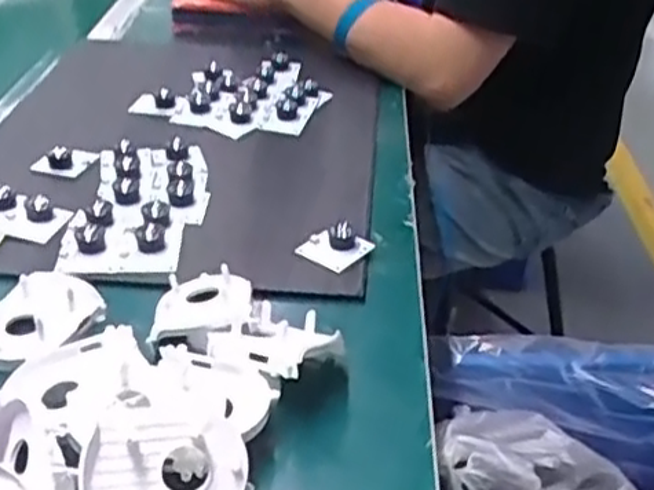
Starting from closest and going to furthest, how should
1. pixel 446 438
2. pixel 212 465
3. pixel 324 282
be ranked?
pixel 212 465 → pixel 446 438 → pixel 324 282

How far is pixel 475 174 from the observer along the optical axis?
1.010m

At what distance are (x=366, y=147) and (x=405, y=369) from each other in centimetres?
30.7

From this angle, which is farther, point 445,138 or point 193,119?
point 445,138

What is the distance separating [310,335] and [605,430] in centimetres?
38.0

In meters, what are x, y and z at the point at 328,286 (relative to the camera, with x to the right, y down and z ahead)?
(0.001, 0.031, 0.617)

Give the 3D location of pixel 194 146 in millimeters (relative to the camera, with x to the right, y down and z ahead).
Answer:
(-117, -88, 751)

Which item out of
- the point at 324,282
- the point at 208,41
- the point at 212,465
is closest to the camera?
the point at 212,465

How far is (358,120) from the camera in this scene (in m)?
0.830

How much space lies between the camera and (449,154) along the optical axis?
1.008m

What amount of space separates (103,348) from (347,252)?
0.654ft

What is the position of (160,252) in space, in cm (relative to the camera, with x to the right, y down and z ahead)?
(-12.2, 0.6, 62.0)

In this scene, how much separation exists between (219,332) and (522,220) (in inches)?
23.30

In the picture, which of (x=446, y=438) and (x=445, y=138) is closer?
(x=446, y=438)

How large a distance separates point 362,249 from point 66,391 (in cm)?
24.6

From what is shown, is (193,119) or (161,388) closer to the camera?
(161,388)

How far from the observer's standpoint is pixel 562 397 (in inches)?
30.39

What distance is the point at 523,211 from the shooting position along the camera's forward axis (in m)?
1.017

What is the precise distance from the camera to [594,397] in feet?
2.504

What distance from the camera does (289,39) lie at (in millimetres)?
921

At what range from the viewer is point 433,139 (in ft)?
3.370

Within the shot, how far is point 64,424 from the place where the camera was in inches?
17.53

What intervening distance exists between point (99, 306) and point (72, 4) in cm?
119.0
